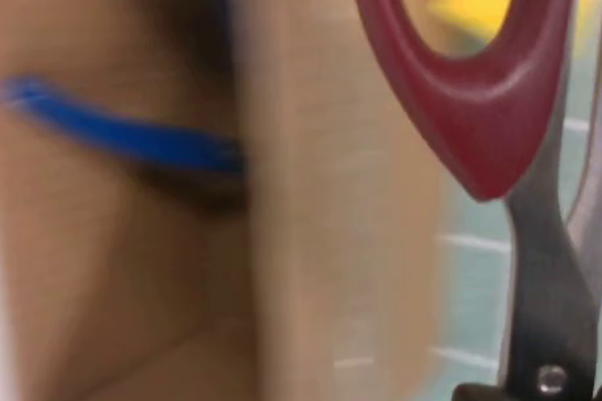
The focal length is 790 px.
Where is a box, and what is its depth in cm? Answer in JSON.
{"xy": [216, 338], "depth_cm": 33.7}
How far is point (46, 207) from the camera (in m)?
0.257
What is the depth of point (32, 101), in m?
0.240
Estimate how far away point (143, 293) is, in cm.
30.5
